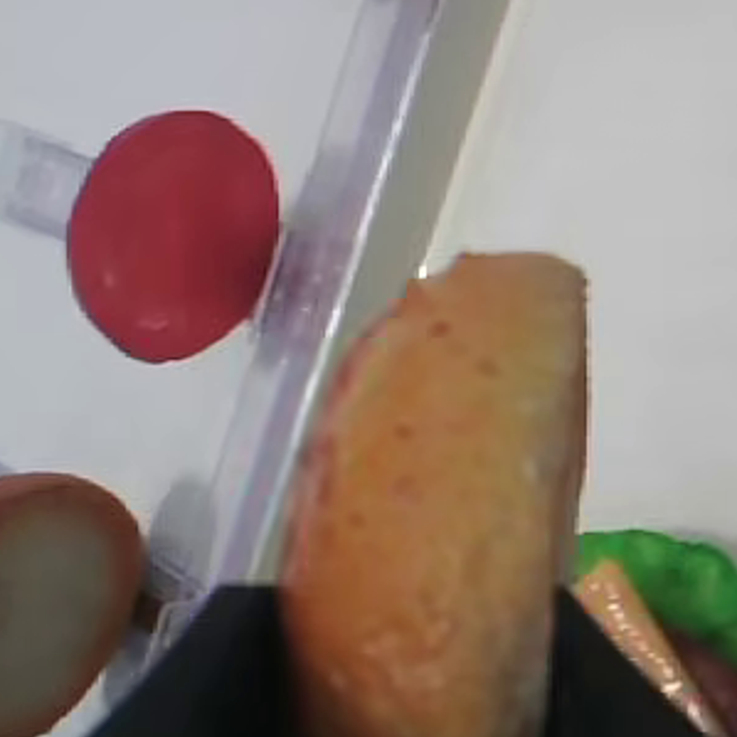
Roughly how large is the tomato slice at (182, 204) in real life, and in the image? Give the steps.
Real span ≈ 8.0 cm
Edge pixels: (129, 356), (215, 115)
Apparent span = √((215 - 129)² + (356 - 115)²) = 256 px
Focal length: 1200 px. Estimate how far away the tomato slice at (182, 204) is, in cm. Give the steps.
Distance from the camera = focal length · real span / apparent span = 1200 · 8.0 / 256 = 37.5 cm
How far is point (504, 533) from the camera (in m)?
0.096
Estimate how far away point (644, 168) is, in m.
0.345
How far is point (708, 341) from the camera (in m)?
0.333
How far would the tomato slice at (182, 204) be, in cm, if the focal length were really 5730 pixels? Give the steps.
Distance from the camera = focal length · real span / apparent span = 5730 · 8.0 / 256 = 179.1 cm
